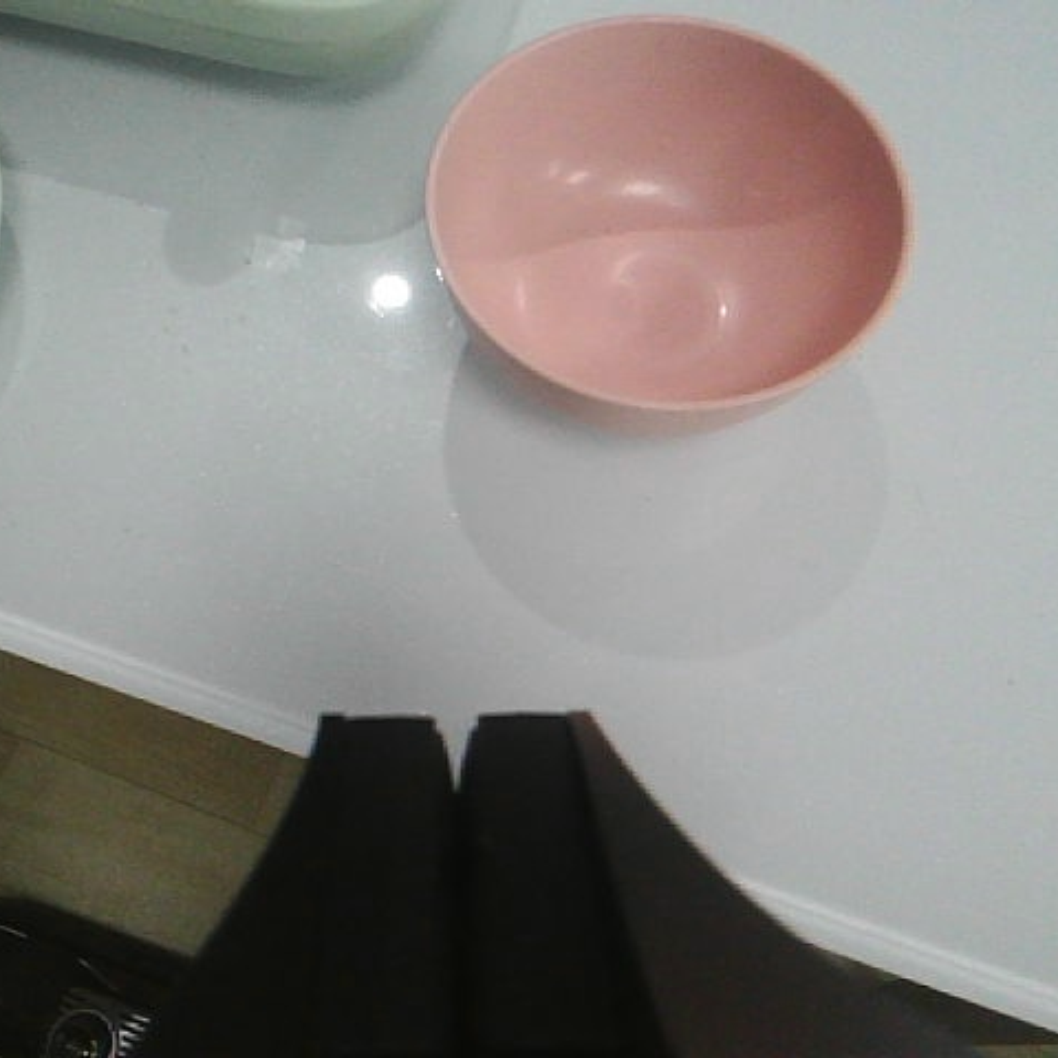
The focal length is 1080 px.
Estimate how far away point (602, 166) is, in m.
0.349
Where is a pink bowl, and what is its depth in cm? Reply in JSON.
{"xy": [671, 219], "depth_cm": 35.4}
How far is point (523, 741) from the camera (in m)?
0.110
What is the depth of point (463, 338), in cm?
36.3
